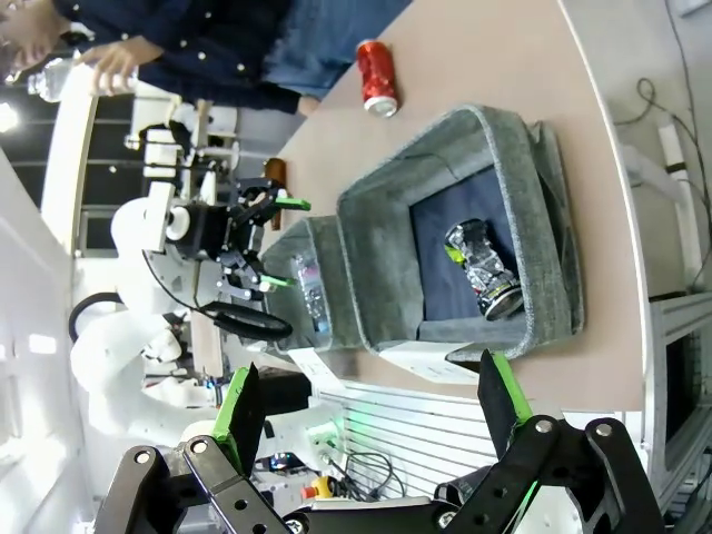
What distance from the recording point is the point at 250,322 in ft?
1.73

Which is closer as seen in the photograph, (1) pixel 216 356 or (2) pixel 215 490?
(2) pixel 215 490

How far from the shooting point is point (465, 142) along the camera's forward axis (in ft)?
1.29

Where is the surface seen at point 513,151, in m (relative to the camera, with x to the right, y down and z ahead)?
(0.132, -0.104, 0.312)

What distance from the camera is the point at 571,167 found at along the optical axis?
348 millimetres

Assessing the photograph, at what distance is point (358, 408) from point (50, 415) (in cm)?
413.4

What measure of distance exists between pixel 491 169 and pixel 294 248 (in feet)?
1.63

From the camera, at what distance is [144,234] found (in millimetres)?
440

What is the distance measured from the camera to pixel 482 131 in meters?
0.37

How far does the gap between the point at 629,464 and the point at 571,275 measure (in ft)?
0.98

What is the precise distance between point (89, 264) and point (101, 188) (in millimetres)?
1140

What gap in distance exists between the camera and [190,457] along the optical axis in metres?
0.09

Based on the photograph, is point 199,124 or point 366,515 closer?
point 366,515

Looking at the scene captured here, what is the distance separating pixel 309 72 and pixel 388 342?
0.69 meters

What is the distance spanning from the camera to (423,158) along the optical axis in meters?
0.43

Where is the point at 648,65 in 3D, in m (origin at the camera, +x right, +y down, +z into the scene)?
(0.811, -0.585, 0.800)

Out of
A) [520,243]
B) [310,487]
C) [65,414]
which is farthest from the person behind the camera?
[65,414]

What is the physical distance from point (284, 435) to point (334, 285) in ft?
2.05

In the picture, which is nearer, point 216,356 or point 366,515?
point 366,515

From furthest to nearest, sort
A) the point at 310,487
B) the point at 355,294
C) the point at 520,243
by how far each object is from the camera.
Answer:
1. the point at 310,487
2. the point at 355,294
3. the point at 520,243

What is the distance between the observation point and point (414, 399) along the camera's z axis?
804 mm

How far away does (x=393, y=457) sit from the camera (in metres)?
0.86

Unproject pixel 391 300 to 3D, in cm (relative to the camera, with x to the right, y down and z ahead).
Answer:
(4.8, 3.6, 56.6)
